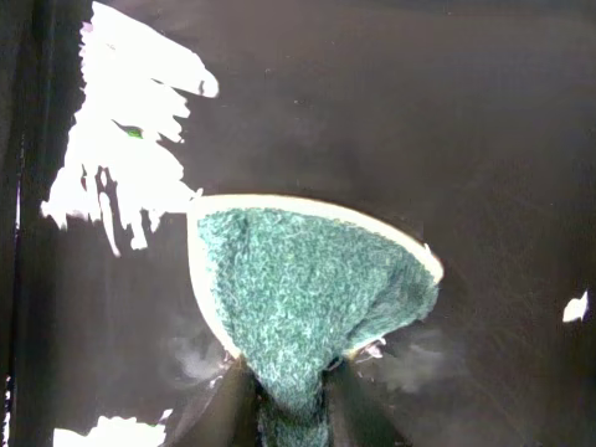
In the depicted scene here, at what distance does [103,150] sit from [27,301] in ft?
0.147

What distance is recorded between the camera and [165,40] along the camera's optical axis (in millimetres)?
102

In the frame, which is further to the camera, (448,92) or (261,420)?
(448,92)

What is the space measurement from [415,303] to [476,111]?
5.1 cm

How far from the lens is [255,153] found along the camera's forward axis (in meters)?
0.104

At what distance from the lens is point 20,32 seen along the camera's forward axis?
96mm

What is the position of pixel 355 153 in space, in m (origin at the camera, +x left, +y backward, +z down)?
(-0.015, -0.104, -0.018)

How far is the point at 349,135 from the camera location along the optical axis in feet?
0.341

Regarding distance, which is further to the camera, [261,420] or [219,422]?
[261,420]

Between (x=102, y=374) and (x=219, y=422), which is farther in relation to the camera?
(x=102, y=374)

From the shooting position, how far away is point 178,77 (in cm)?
10.3

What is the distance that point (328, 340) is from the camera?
82 mm

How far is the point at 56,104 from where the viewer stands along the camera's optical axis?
0.103 meters

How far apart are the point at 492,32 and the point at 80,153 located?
0.110m

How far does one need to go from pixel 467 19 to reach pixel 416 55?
0.016 metres

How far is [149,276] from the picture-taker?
0.347ft

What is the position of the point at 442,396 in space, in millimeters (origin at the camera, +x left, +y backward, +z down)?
(-39, -108, 47)

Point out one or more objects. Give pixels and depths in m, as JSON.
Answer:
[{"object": "black tray", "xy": [468, 124], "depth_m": 0.103}, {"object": "green sponge", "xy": [307, 279], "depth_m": 0.085}]
